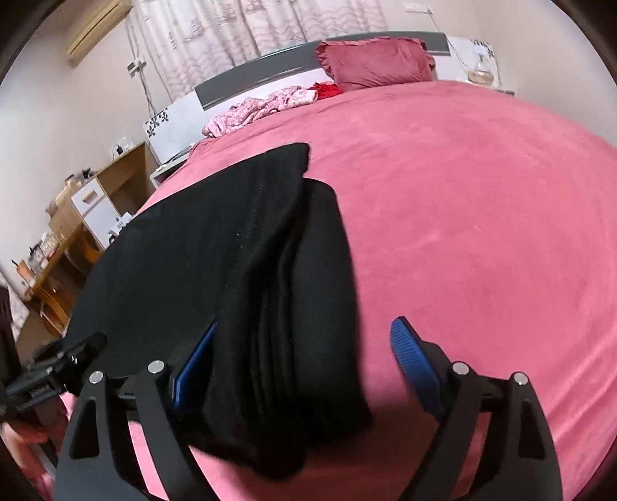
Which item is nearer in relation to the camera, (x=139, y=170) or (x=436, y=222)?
(x=436, y=222)

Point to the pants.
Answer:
[239, 278]

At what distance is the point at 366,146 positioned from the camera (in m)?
0.330

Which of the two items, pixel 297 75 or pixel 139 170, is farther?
pixel 139 170

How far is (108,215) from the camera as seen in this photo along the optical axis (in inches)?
45.62

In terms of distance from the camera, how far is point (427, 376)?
7.3 cm

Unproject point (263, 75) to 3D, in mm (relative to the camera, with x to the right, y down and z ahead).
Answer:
(-315, -1286, 1268)

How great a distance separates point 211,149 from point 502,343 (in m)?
1.014

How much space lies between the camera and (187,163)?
2.695 feet

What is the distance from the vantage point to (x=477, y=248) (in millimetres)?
139

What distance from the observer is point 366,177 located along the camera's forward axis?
0.254 metres

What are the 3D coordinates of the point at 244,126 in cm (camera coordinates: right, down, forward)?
(-33.5, -70.0, 107.1)

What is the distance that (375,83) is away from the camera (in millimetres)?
1170

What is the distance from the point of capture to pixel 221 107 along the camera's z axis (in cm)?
138.5

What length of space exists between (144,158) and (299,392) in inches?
94.54

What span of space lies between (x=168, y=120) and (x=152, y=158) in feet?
1.584

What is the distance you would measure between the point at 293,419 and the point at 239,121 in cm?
140.7
